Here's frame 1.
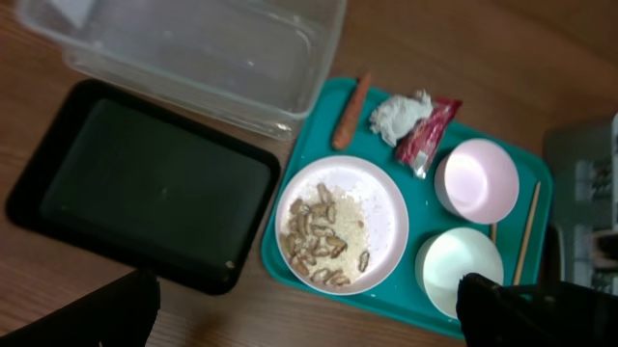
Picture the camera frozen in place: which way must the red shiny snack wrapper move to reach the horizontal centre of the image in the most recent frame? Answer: left
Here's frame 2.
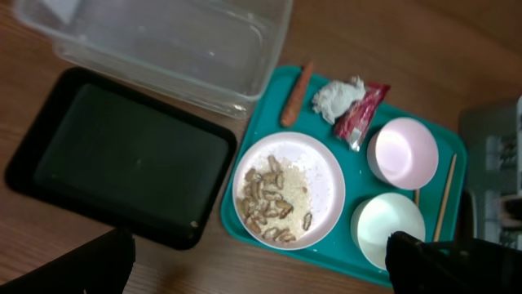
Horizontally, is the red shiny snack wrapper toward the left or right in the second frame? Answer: right
